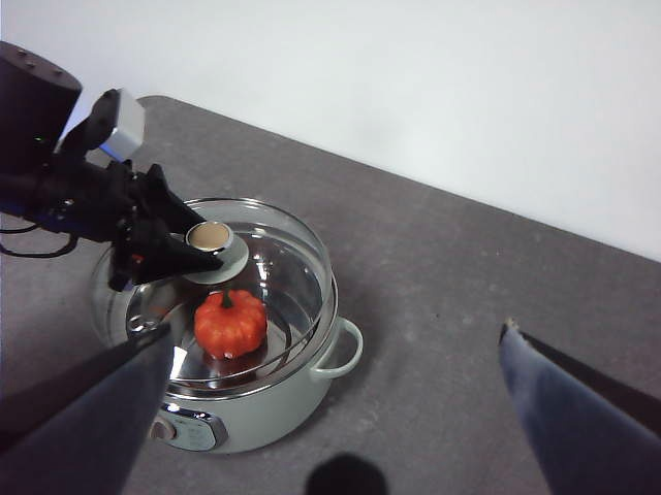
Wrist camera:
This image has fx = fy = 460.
Query: What advance is still needed to bring the fingertips level with the pumpkin (centimetres)?
Result: 33.5
Query: Do we move right or left to line up with the pumpkin?
Result: left
